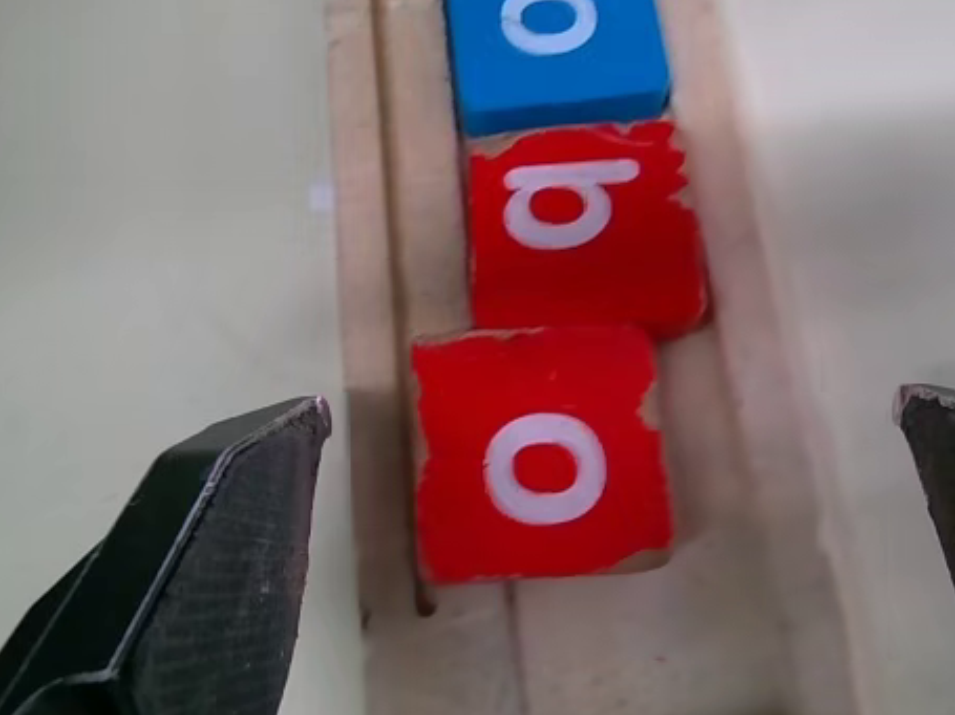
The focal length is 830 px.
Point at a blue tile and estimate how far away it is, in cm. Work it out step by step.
Location: (555, 22)
Endpoints: (450, 39), (659, 19)
Apparent span = sqrt((659 - 450)^2 + (39 - 19)^2) = 210 px
Actual span ≈ 3.2 cm
Depth = focal length * actual span / apparent span = 830 * 3.2 / 210 = 12.6 cm
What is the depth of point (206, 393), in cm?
12.2
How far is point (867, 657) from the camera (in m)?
0.104
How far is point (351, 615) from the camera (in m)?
0.110
